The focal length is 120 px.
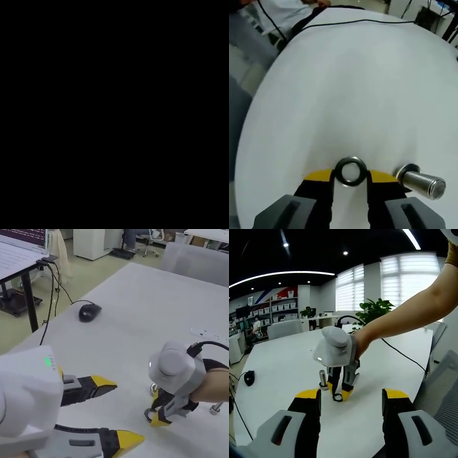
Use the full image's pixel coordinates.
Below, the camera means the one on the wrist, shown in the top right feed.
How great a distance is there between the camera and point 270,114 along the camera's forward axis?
0.473 ft

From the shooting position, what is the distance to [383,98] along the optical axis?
143mm

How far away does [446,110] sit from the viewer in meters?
0.134

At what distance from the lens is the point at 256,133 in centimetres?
13.6

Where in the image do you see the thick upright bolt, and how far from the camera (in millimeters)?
[422,182], 64 millimeters

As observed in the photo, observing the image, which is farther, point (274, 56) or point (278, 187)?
point (274, 56)

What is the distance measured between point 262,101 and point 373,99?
0.547 feet

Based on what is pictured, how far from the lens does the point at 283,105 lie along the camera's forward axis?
0.147 m

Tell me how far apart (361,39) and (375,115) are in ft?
0.494

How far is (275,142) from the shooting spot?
5.16 inches

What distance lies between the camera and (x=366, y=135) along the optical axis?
12.9 centimetres

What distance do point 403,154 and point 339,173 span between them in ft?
0.255

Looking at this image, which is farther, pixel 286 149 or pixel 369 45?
pixel 369 45

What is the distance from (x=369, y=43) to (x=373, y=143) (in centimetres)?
16.9

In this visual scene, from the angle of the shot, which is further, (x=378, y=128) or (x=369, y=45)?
(x=369, y=45)

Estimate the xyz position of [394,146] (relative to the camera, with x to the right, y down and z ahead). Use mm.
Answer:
(59, 36, 124)

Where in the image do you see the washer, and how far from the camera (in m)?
(350, 171), 0.117 m

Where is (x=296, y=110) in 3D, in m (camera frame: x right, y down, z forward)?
(-0.062, -0.006, 0.143)

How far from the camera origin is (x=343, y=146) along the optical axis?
12.7cm
